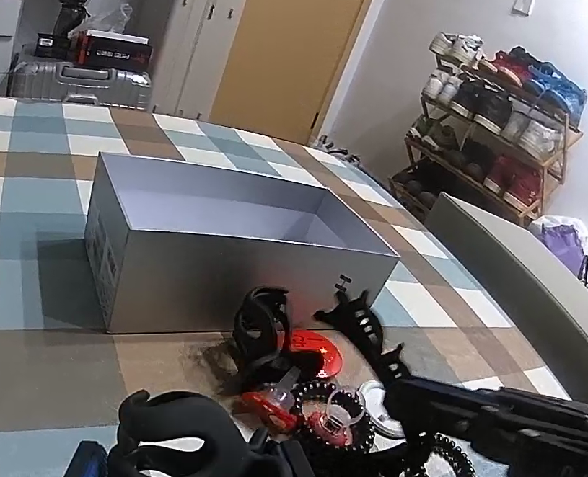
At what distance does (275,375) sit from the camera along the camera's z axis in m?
0.207

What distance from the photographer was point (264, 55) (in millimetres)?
2306

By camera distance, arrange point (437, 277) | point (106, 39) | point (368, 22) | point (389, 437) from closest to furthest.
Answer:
point (389, 437), point (437, 277), point (106, 39), point (368, 22)

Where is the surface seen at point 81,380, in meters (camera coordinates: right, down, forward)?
(-0.096, 0.063, 0.178)

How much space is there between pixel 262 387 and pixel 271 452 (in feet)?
0.338

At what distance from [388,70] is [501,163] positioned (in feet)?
3.554

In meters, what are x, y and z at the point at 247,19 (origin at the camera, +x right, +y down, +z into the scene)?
(-0.176, -1.169, 2.148)

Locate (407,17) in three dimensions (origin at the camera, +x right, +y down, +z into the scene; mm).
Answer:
(693, -1267, 2250)

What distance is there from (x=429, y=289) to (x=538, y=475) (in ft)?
1.067

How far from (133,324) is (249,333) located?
0.200 ft

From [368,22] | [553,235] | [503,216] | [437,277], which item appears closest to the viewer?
[437,277]

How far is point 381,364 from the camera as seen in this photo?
0.637 feet

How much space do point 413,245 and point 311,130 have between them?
2.264m

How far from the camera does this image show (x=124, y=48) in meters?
1.321

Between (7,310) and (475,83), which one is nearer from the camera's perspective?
(7,310)

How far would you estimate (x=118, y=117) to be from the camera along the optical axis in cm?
54.4

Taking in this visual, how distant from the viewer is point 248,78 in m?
2.340

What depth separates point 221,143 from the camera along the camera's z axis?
0.586m

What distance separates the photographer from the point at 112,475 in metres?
0.089

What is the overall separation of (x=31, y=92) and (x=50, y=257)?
127.8 centimetres

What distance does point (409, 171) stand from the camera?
6.523 ft

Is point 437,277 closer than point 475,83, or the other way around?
point 437,277

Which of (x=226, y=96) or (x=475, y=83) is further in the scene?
(x=226, y=96)
